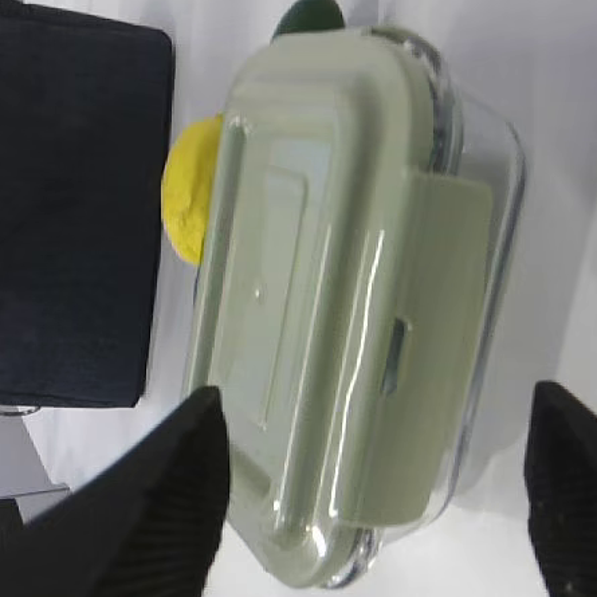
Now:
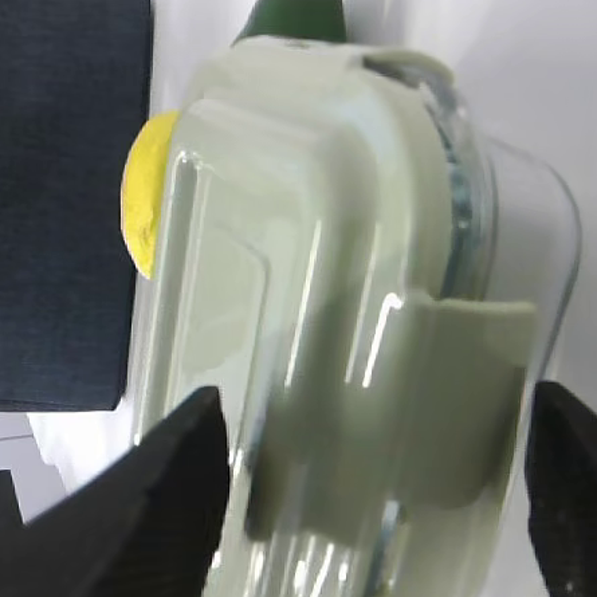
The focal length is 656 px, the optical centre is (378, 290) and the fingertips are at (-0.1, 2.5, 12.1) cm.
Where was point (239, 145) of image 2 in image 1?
[283, 102]
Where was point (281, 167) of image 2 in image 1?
[316, 109]
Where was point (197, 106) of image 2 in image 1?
[248, 84]
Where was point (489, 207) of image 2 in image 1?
[458, 129]
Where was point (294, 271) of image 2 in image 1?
[327, 180]
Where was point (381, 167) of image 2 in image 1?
[387, 95]
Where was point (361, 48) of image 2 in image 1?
[369, 25]
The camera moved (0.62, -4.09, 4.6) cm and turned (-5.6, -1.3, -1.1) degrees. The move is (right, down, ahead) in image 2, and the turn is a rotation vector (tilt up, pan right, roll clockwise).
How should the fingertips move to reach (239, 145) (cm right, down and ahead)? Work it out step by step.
In image 1: (283, 102)
Lens distortion: small
With the camera's turn undone = (283, 102) rotated by (5.6, 1.3, 1.1) degrees = (300, 29)
Disparity in y = 29 - 145 = -116 px
Pixels from centre = 29 - 290 = -261 px
Depth = (focal length · move down - pixels from centre · move ahead) / disparity = (656 · (-4.09) - (-261) · 4.6) / (-116) = (-2683.04 - (-1200.6)) / (-116) = -1482.44 / (-116) = 12.8 cm
Right of the camera = (x - centre x) · depth / focal length = (239 - 378) · 12.8 / 656 = -2.7 cm
Down from the camera = (y - centre y) · depth / focal length = (145 - 290) · 12.8 / 656 = -2.8 cm
From the fingertips = (right, down, depth) - fingertips = (-2.7, -2.8, 12.8) - (-0.1, 2.5, 12.1) = (-2.6, -5.3, 0.7) cm
Would closing now pinch that exact spot? no
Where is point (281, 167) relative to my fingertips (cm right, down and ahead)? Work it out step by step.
In image 1: (316, 109)
Lens distortion: small
With the camera's turn undone = (316, 109) rotated by (5.6, 1.3, 1.1) degrees = (333, 37)
Disparity in y = 37 - 167 = -130 px
Pixels from centre = 37 - 290 = -253 px
Depth = (focal length · move down - pixels from centre · move ahead) / disparity = (656 · (-4.09) - (-253) · 4.6) / (-130) = (-2683.04 - (-1163.8)) / (-130) = -1519.24 / (-130) = 11.7 cm
Right of the camera = (x - centre x) · depth / focal length = (281 - 378) · 11.7 / 656 = -1.7 cm
Down from the camera = (y - centre y) · depth / focal length = (167 - 290) · 11.7 / 656 = -2.2 cm
From the fingertips = (right, down, depth) - fingertips = (-1.7, -2.2, 11.7) - (-0.1, 2.5, 12.1) = (-1.6, -4.7, -0.4) cm
Would closing now pinch that exact spot? no
